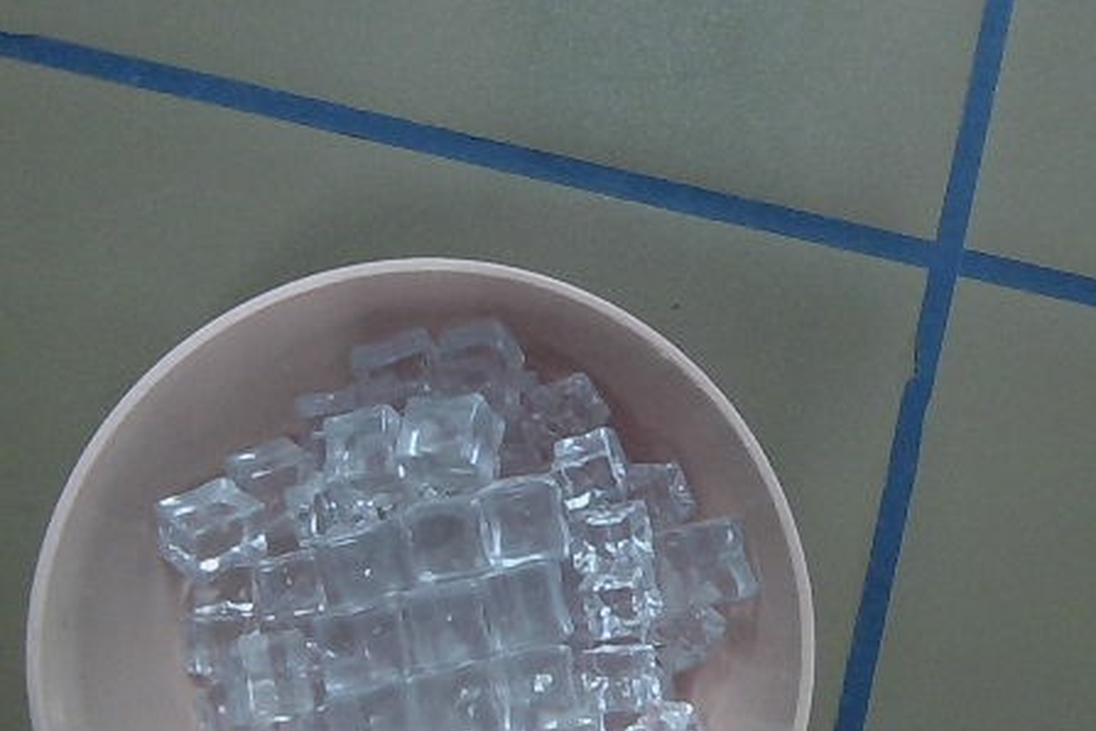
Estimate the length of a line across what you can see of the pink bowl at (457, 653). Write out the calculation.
Physical span ≈ 20.1 cm
Opposite edges: (28, 653), (812, 653)
Apparent span = 812 - 28 = 784 px
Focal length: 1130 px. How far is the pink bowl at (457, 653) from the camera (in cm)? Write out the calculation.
Depth = focal length * physical span / apparent span = 1130 * 20.1 / 784 = 29.0 cm
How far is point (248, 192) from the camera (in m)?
0.393
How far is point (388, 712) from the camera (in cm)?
33.1
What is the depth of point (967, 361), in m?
0.400
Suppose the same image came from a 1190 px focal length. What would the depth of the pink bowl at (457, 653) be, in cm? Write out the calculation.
Depth = focal length * physical span / apparent span = 1190 * 20.1 / 784 = 30.5 cm
